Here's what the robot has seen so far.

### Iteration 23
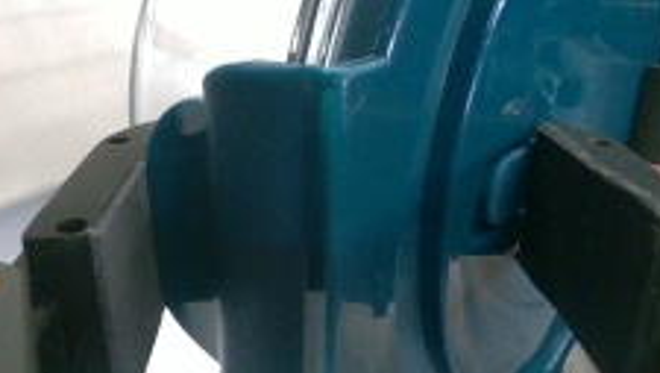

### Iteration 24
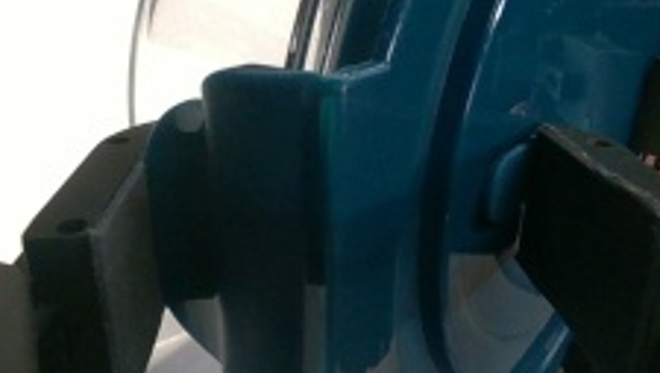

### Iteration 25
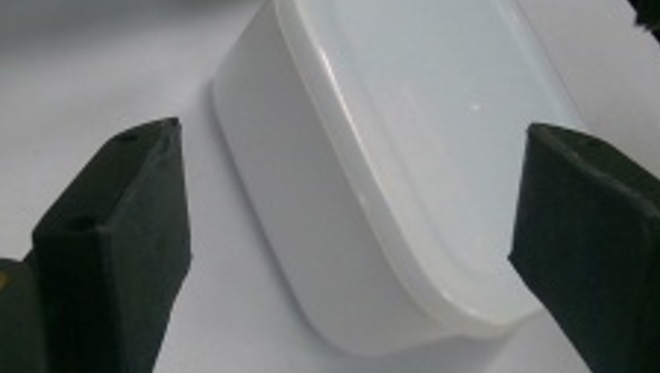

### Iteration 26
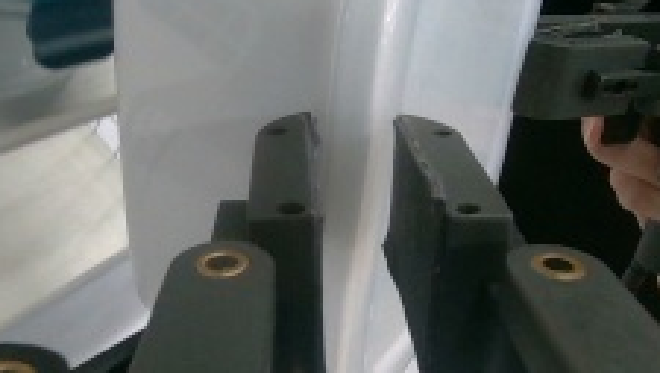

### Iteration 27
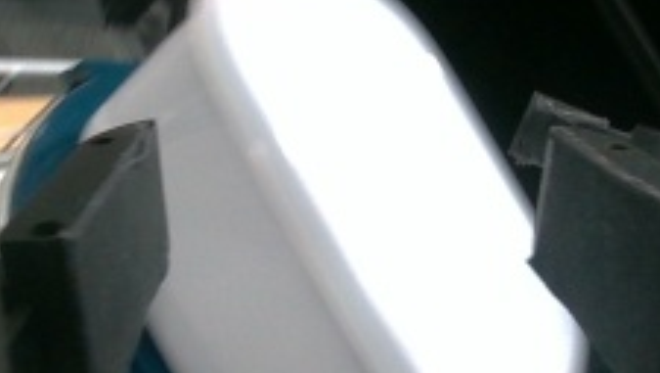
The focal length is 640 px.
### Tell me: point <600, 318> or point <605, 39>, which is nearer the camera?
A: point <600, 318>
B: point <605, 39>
A

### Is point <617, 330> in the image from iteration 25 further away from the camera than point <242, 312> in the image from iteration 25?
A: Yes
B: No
B

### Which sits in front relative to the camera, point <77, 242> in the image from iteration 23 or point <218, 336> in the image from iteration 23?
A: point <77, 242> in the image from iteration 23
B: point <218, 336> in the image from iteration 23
A

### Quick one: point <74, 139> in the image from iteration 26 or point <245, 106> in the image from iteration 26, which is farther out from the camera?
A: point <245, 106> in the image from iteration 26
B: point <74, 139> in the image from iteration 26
B

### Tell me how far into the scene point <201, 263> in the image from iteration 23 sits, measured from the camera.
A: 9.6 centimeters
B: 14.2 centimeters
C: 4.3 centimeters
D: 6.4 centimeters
A

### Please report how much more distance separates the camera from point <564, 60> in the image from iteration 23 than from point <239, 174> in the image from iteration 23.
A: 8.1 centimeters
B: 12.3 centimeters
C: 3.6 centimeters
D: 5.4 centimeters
C

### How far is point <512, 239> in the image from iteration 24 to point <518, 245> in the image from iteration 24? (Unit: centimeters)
0.2 centimeters.

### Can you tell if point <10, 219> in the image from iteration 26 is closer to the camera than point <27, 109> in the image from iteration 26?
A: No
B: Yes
A

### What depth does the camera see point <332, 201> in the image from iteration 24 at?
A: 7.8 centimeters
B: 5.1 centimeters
A

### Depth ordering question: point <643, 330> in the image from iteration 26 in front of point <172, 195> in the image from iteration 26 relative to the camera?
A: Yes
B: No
A

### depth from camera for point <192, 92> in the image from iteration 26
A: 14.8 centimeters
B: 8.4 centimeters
A

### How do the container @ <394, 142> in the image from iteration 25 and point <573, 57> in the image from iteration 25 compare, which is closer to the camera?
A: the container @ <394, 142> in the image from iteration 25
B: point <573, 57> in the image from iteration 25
A

